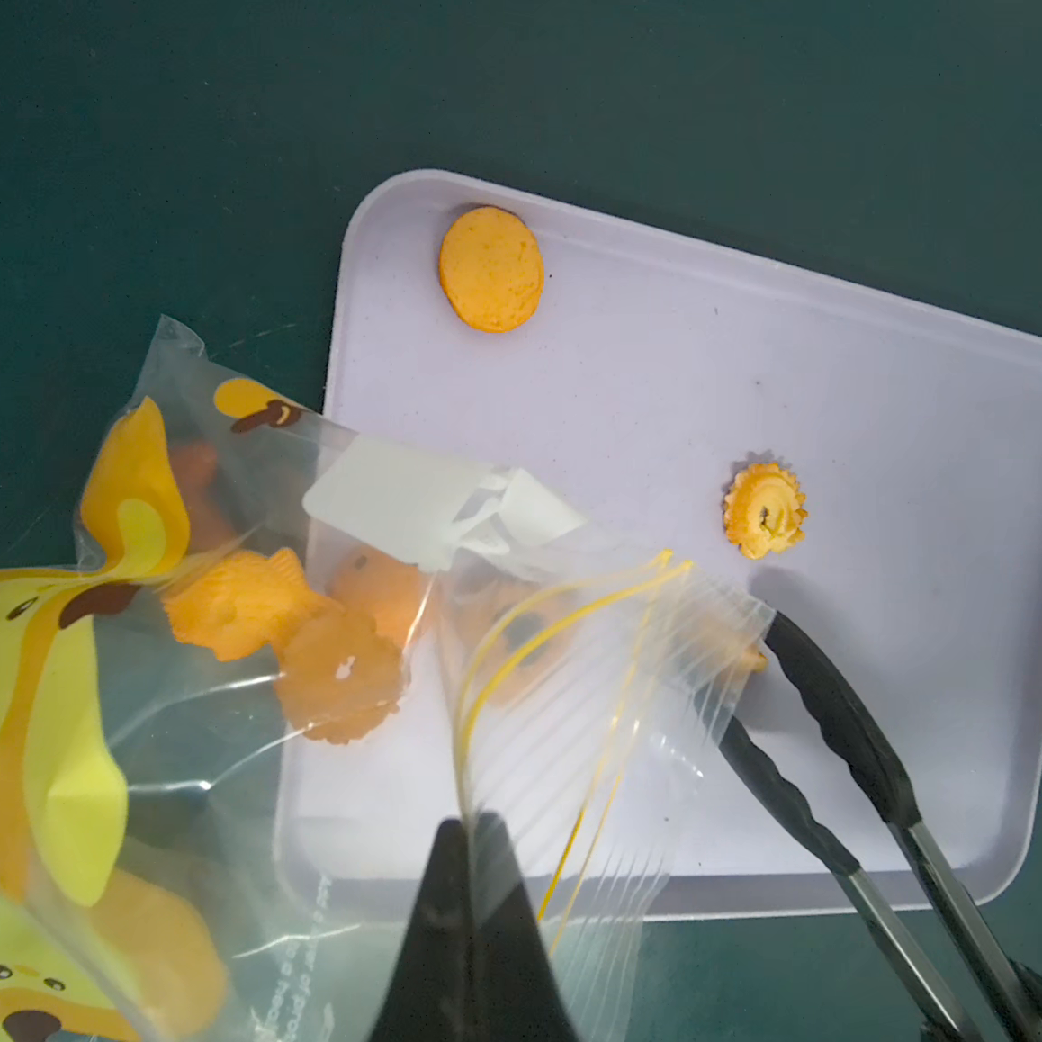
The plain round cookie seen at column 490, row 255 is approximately 1.6 in in width.
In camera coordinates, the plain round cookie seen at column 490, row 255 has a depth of 9.0 in.
